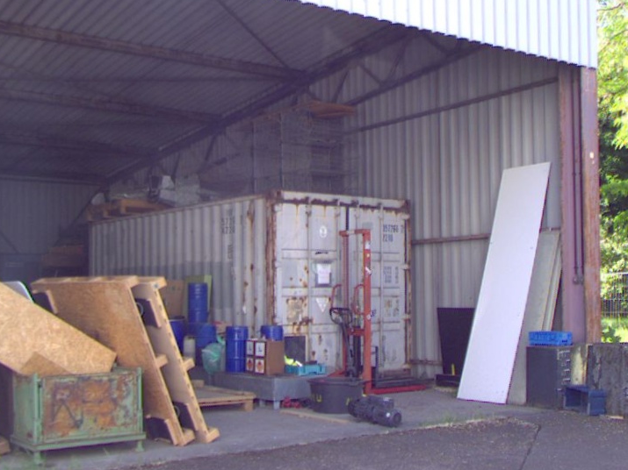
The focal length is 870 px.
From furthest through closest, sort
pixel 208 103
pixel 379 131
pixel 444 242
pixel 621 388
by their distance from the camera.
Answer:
1. pixel 208 103
2. pixel 379 131
3. pixel 444 242
4. pixel 621 388

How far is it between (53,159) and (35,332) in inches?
530

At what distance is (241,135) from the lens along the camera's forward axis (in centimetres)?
1445

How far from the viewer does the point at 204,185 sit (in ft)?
47.8

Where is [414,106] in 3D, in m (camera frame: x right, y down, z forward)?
(1.46, -1.82, 13.11)

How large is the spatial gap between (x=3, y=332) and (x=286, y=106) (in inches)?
297

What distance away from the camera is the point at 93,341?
7.69 m

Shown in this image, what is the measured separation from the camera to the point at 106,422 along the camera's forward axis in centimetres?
705

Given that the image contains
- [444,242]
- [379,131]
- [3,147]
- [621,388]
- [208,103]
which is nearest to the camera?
[621,388]

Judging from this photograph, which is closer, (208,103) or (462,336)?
(462,336)

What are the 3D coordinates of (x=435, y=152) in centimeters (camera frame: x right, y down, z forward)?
(174, -115, 1276)

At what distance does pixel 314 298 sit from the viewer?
11.6m

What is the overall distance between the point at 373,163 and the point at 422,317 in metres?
2.53

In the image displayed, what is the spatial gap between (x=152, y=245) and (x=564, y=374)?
691 cm

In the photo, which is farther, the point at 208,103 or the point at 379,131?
the point at 208,103

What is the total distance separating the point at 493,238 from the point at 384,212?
5.54ft

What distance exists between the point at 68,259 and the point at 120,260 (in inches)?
127

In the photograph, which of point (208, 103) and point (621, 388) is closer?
point (621, 388)

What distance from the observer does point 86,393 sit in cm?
697

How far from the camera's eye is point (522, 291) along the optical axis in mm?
10760

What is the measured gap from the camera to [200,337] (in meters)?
11.3

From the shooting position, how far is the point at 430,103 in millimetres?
12874

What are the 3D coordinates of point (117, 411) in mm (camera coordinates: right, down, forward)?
(-1641, 1413, 7114)
